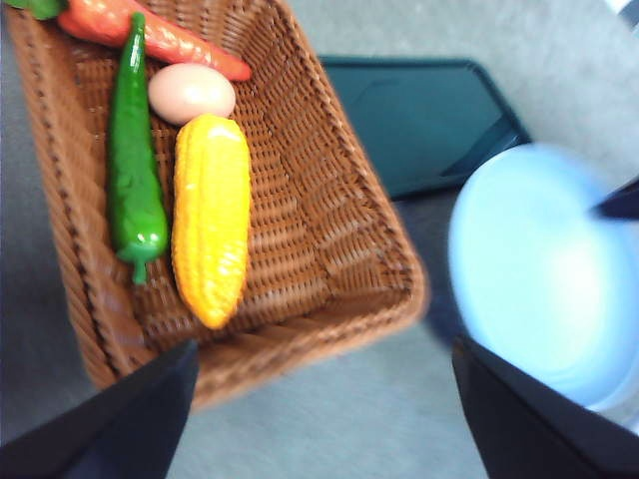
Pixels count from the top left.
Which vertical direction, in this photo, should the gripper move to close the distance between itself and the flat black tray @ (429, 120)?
up
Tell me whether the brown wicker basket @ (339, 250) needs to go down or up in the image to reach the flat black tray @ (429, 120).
up
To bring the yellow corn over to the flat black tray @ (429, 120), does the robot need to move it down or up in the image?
up
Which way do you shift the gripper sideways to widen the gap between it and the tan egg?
right
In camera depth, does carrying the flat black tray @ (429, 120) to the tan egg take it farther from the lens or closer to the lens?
closer
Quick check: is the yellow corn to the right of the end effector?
no
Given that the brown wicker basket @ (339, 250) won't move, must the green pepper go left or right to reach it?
right
